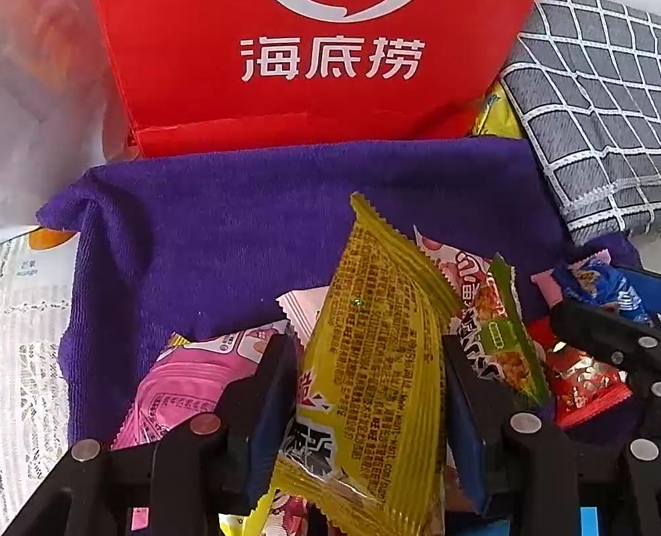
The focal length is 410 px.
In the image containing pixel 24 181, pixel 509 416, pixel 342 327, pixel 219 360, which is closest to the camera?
pixel 509 416

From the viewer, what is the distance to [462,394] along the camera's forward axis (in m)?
0.090

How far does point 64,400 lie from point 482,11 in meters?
0.302

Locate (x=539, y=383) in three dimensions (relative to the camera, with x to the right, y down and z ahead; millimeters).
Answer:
(87, 50, 153)

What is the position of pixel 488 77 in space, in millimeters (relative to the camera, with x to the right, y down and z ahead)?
(97, -117, 221)

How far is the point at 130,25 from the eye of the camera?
0.145 metres

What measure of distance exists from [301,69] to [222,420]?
17.4cm

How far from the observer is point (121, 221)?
203 mm

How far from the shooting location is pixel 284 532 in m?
0.124

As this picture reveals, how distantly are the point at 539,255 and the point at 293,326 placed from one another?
175 millimetres

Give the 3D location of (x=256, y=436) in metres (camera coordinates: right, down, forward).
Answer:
(-0.015, 0.035, 0.078)

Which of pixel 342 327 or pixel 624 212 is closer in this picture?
pixel 342 327

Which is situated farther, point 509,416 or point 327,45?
point 327,45

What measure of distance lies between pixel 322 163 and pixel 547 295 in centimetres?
15.9

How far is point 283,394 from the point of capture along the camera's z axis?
98 mm

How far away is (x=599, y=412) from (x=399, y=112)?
21.8cm

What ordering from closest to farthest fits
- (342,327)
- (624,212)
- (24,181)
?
1. (342,327)
2. (24,181)
3. (624,212)

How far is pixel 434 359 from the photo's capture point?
10.1cm

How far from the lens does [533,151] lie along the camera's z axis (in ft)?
0.802

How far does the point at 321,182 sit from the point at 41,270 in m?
0.186

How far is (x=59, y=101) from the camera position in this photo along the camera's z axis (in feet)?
0.570

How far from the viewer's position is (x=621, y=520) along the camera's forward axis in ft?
0.167

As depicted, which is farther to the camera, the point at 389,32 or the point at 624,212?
the point at 624,212
